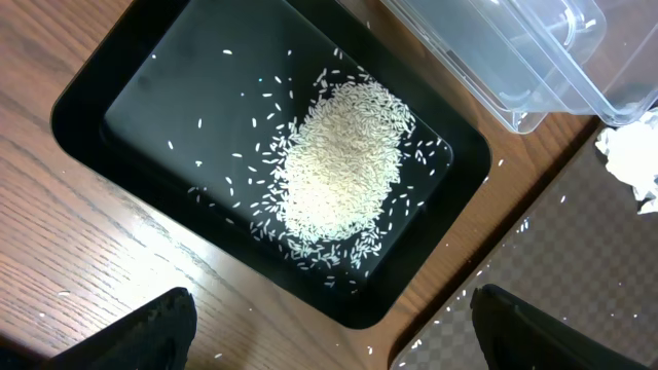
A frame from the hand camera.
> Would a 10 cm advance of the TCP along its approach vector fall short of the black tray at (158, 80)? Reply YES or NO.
YES.
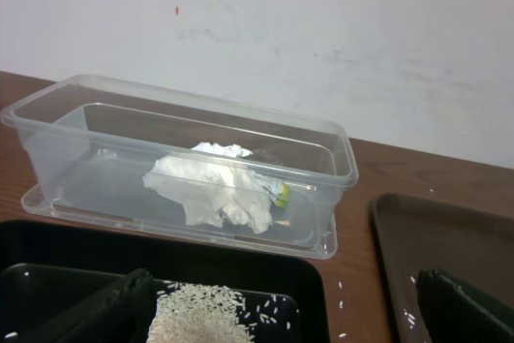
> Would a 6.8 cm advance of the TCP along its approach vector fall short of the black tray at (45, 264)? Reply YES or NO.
YES.
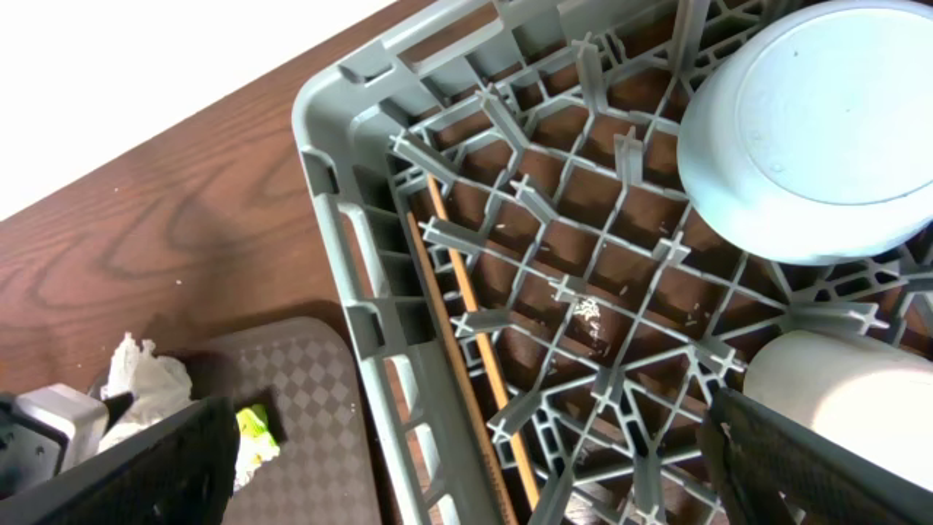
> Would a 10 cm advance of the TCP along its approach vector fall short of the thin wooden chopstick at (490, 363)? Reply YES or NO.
YES.
